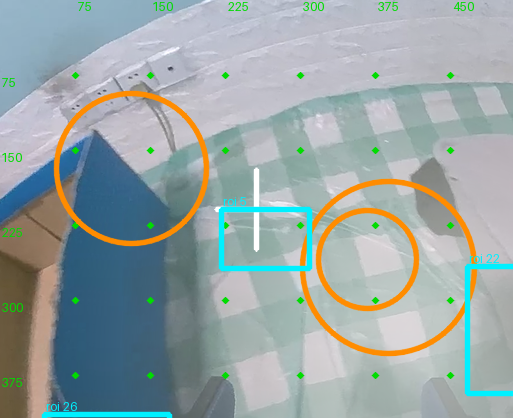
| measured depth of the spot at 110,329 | 19.8 cm |
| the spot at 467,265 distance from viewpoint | 23.4 cm |
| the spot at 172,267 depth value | 29.1 cm |
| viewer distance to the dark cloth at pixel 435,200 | 24.6 cm |
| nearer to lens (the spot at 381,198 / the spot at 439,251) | the spot at 439,251 |
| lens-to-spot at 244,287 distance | 26.1 cm |
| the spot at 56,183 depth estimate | 27.6 cm |
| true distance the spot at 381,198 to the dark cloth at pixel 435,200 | 5.0 cm |
